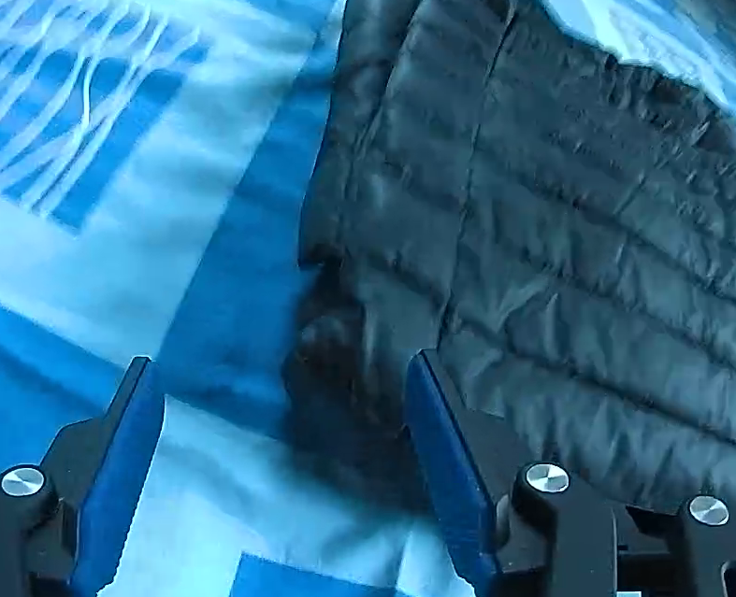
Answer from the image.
How far does the spot at (728, 85) lie from the point of view of this shot?
Estimated at 68.2 centimeters.

How far into the scene is the spot at (33, 523), counting from the camera?
Looks like 6.4 centimeters.

Along the camera's optical axis, how much farther is the spot at (176, 191) than the spot at (475, 466)?
by 13.4 centimeters

